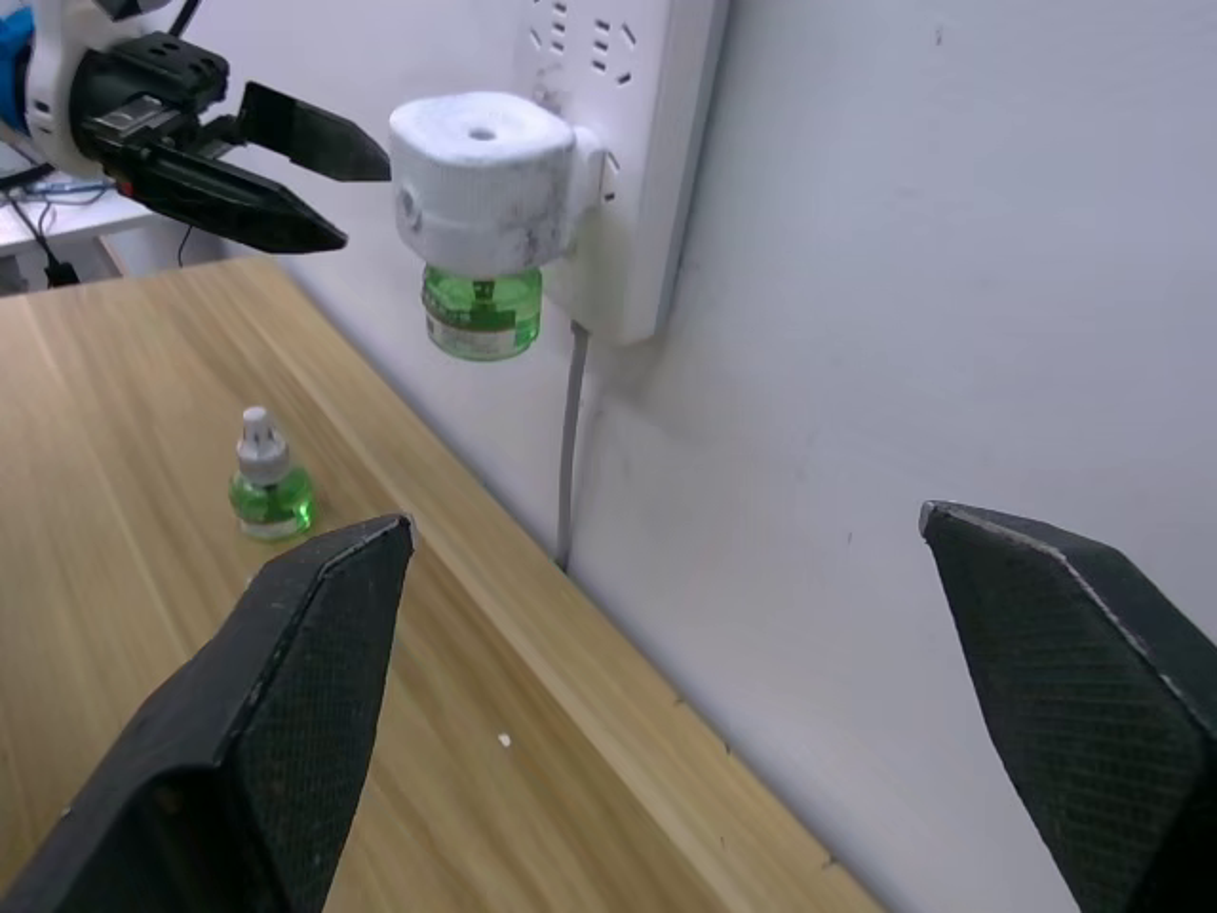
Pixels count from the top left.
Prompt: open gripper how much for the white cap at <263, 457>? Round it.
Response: The white cap at <263, 457>: about 1 inch.

